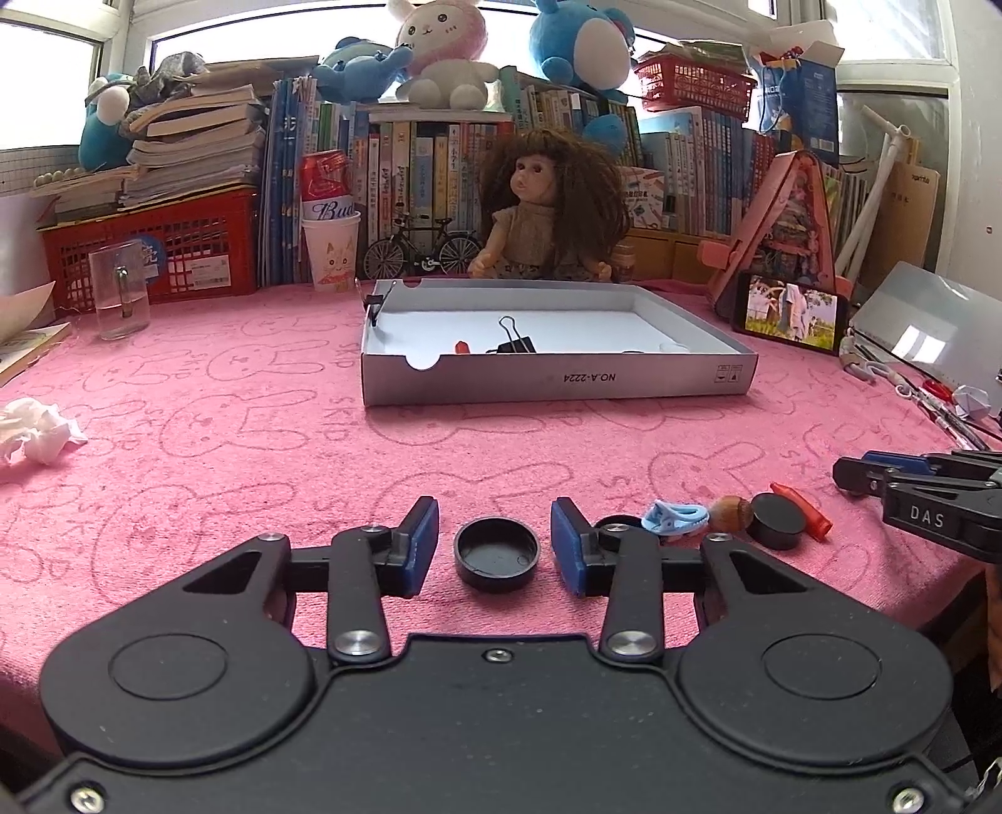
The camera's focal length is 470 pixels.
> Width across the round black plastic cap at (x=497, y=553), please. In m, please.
0.033 m
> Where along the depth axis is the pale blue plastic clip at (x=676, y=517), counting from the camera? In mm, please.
188 mm
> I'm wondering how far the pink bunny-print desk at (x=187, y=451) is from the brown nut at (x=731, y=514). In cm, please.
29.4 cm
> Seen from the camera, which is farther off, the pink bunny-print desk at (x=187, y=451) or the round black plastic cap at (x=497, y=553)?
The pink bunny-print desk
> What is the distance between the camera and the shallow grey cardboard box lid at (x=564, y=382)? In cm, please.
30.8 cm
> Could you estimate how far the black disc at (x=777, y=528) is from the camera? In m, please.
0.189 m
